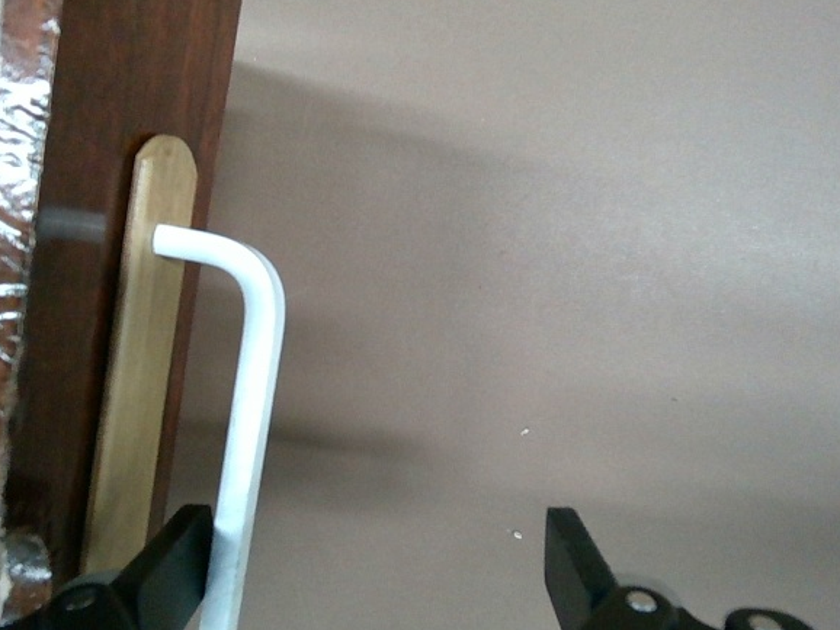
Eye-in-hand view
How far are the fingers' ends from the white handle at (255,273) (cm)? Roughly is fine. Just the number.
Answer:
9
